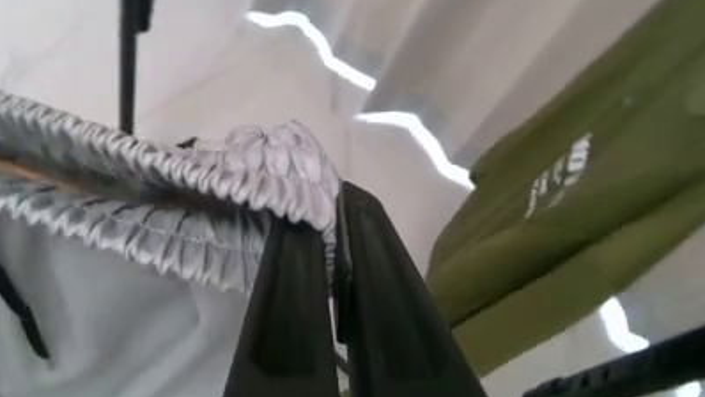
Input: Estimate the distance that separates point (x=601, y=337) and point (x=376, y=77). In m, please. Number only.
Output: 0.83
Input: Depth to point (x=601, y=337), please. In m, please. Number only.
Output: 1.44
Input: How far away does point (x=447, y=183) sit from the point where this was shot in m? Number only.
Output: 1.47
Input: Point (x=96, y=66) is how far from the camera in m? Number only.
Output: 1.29
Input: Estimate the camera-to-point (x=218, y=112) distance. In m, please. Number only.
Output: 1.35
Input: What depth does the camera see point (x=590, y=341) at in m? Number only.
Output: 1.42
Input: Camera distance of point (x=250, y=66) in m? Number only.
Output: 1.46
